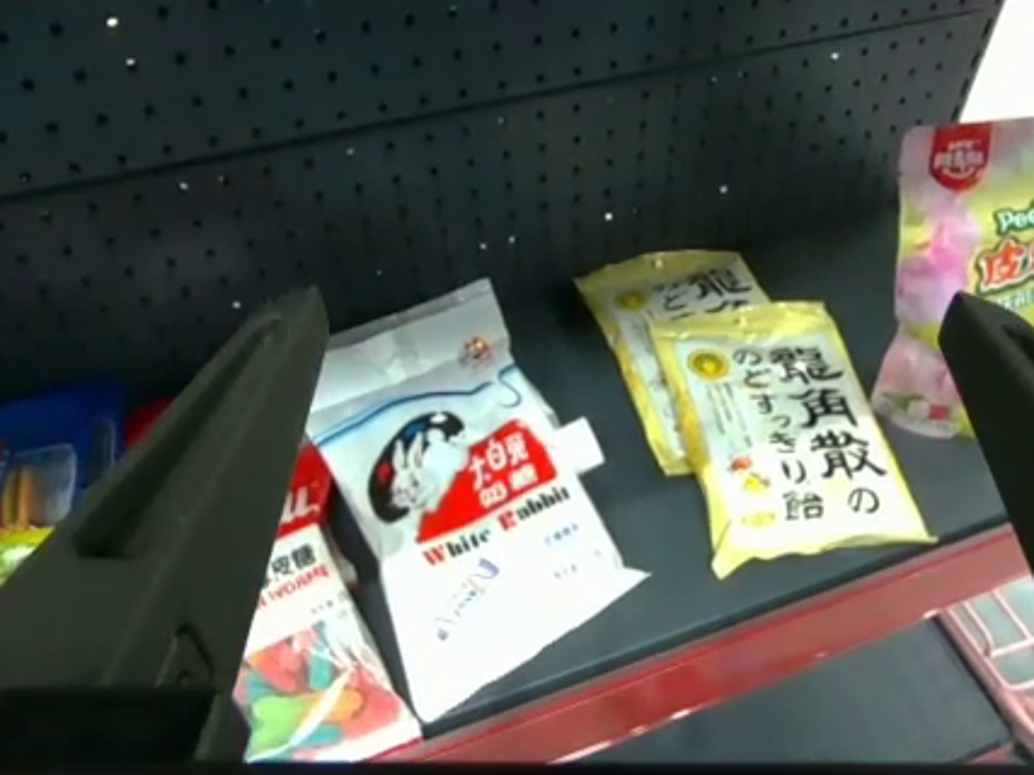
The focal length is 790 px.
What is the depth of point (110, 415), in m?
0.508
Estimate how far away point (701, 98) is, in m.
0.547
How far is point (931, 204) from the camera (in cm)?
43.6
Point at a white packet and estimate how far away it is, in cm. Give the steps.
Location: (432, 420)
Edges: (363, 328), (534, 651)
Apparent size = √((534 − 363)² + (651 − 328)²) = 365 px
Actual size ≈ 22.1 cm
Distance = focal length × actual size / apparent size = 790 × 22.1 / 365 = 47.8 cm
